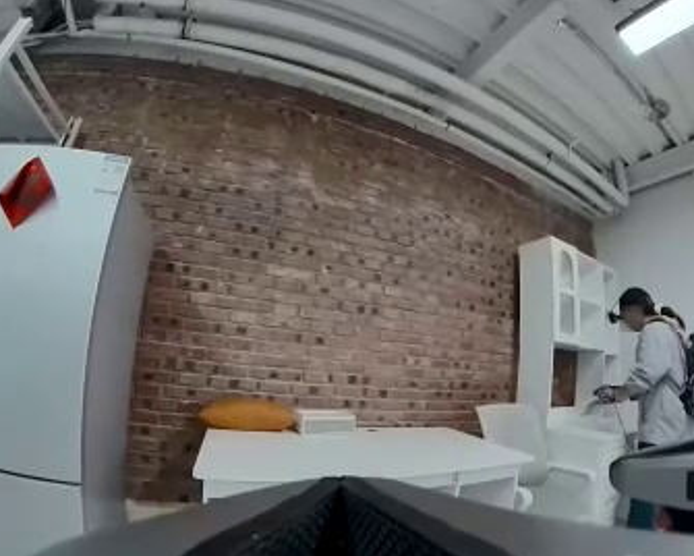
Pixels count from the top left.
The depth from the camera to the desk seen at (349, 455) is 95cm.
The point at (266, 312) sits 139cm from the camera.
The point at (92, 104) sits 127cm from the camera.
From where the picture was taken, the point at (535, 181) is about 244cm away.
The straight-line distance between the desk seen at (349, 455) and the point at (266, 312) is 73cm.
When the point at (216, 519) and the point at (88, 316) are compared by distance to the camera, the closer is the point at (216, 519).
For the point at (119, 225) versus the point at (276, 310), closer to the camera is the point at (119, 225).
